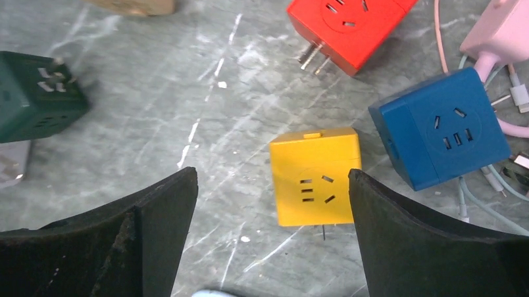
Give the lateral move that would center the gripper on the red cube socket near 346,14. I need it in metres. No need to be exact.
right 0.04 m
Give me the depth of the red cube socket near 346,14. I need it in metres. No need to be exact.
0.17 m
